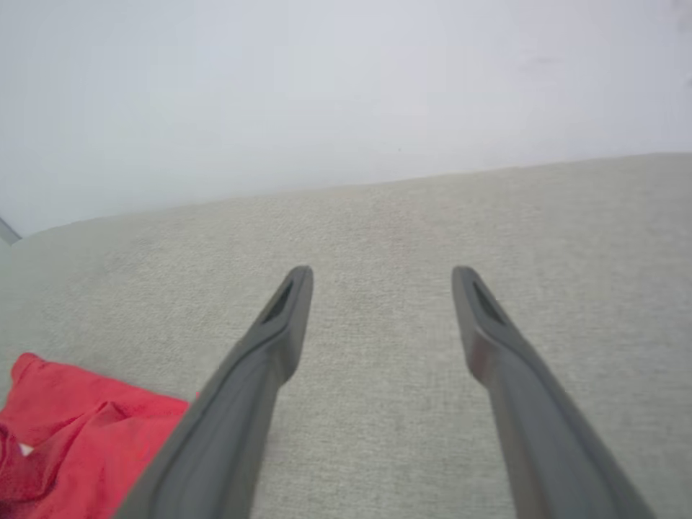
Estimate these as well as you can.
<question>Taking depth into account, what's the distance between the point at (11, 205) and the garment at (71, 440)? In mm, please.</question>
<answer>~960 millimetres</answer>
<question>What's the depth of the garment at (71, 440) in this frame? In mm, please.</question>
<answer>~232 millimetres</answer>
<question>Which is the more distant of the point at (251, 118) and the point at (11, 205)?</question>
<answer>The point at (11, 205)</answer>
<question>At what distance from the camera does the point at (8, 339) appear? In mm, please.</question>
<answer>~372 millimetres</answer>
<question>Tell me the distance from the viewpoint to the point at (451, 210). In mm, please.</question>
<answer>~337 millimetres</answer>
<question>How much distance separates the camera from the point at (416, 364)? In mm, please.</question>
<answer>~224 millimetres</answer>
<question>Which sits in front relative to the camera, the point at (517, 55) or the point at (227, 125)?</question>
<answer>The point at (517, 55)</answer>
